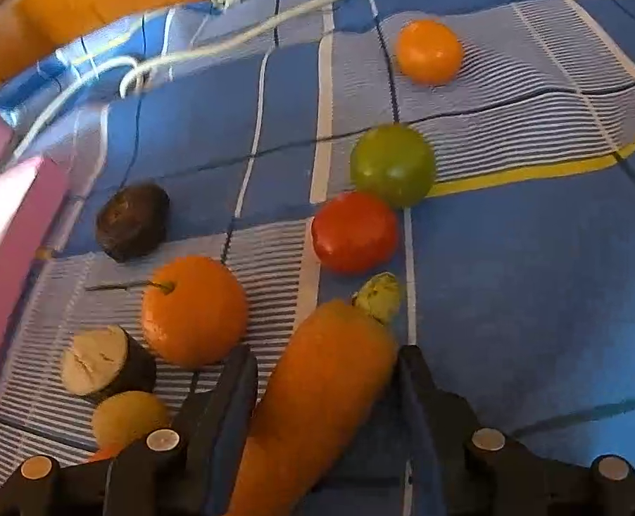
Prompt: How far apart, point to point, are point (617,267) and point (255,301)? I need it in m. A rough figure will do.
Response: The Euclidean distance from point (617,267) to point (255,301) measures 0.13m.

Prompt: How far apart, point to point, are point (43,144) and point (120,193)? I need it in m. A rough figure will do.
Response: The Euclidean distance from point (43,144) to point (120,193) measures 0.21m.

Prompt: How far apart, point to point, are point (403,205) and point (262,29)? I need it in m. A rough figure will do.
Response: The Euclidean distance from point (403,205) to point (262,29) measures 0.18m.

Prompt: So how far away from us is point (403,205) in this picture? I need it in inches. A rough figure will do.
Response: The estimated depth of point (403,205) from the camera is 6in.

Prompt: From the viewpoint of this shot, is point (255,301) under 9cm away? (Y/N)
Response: N

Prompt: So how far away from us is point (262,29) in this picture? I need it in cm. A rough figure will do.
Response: Along the camera's viewing axis, point (262,29) is 26cm out.

